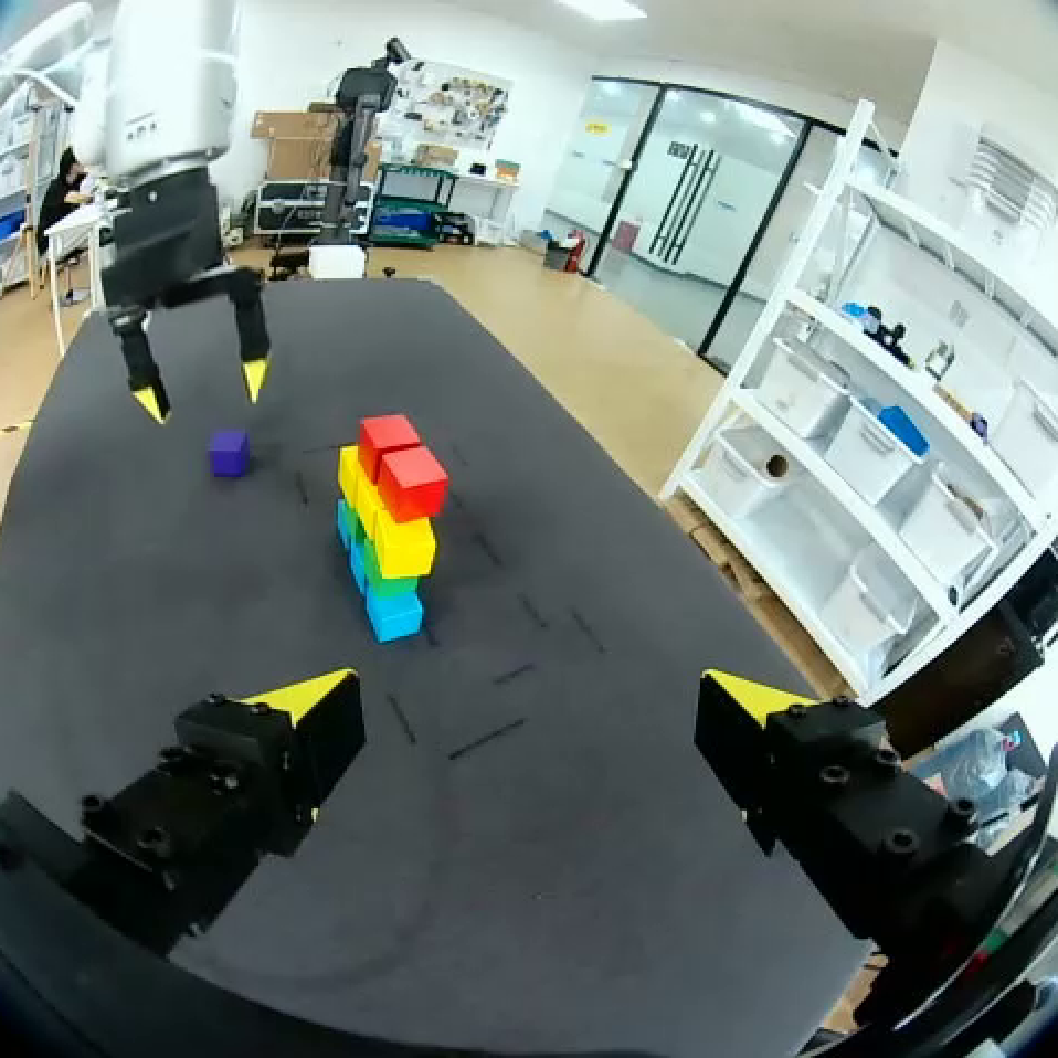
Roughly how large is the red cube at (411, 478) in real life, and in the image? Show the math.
Real size ≈ 4.1 cm
Edge pixels: (406, 449), (420, 518)
Size in the image = sqrt((420 - 406)^2 + (518 - 449)^2) = 70 px
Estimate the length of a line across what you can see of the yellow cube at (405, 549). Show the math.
Real size ≈ 3.4 cm
Edge pixels: (377, 542), (433, 556)
Size in the image = sqrt((433 - 377)^2 + (556 - 542)^2) = 58 px
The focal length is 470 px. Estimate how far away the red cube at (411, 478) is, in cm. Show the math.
Distance = focal length * real size / size in the image = 470 * 4.1 / 70 = 27.5 cm
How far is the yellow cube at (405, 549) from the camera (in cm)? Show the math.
Distance = focal length * real size / size in the image = 470 * 3.4 / 58 = 27.6 cm
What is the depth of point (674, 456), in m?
2.112
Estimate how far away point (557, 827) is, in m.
0.244
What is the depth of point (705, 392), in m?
2.829
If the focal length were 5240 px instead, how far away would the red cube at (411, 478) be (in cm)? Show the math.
Distance = focal length * real size / size in the image = 5240 * 4.1 / 70 = 306.9 cm
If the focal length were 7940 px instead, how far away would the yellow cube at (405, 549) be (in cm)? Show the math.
Distance = focal length * real size / size in the image = 7940 * 3.4 / 58 = 465.4 cm
